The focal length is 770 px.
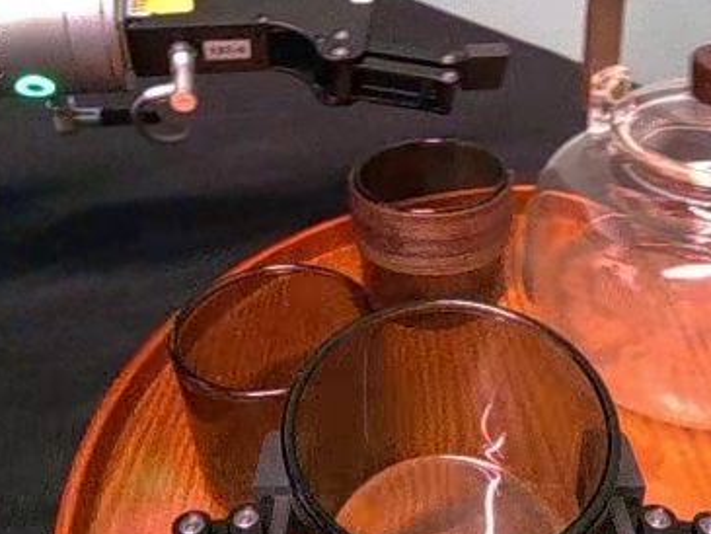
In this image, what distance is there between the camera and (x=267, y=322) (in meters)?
0.284

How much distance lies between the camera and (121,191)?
47.5 cm

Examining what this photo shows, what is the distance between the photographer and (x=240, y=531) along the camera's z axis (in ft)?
0.510

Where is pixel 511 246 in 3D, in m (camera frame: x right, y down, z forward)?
(0.073, -0.010, 0.357)

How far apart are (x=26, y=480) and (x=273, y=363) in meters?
0.096

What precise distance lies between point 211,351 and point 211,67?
11.8cm

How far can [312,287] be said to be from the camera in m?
0.277

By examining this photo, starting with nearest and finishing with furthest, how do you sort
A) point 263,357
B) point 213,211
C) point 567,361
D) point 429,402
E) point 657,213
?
point 567,361 → point 429,402 → point 657,213 → point 263,357 → point 213,211

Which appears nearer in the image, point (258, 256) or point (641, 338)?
point (641, 338)

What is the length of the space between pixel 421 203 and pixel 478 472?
0.179 metres

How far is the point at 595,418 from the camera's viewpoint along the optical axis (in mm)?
169

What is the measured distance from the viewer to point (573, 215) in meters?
0.272

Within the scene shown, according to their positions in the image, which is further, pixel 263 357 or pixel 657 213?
pixel 263 357

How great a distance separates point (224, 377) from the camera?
27.9 cm

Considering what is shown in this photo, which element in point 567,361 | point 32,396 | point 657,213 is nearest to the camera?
point 567,361

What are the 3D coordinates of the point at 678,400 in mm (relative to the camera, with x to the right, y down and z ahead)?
(111, 46, 257)

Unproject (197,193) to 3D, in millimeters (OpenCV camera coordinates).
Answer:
(-93, -44, 463)

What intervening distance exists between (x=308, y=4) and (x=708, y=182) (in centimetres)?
16.8

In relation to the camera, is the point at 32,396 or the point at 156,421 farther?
the point at 32,396

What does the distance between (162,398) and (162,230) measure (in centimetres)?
14.6

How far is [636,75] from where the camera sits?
1.818ft

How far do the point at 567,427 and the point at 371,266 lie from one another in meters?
0.167

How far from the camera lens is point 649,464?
0.259m
